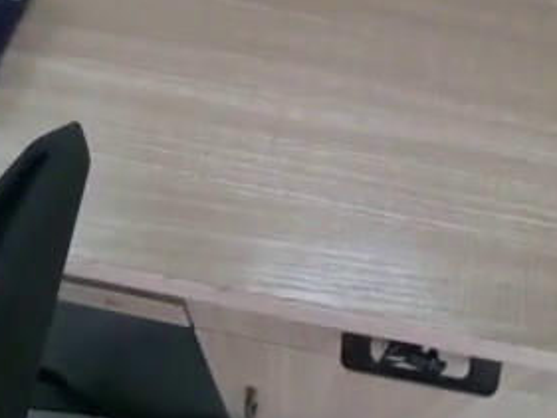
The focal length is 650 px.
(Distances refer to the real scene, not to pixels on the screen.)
How far is the spot at pixel <518, 345> away from the spot at pixel <341, 76>? Answer: ~201 millimetres
Can you tell if the spot at pixel <518, 345> is more than 240 millimetres away from the camera? Answer: yes
Report the depth difference of the spot at pixel <278, 411> with respect to the spot at pixel <278, 115>. Answer: ~351 millimetres
Figure out whether the spot at pixel <411, 319> or the spot at pixel <341, 76> is nearer the camera. Answer: the spot at pixel <411, 319>
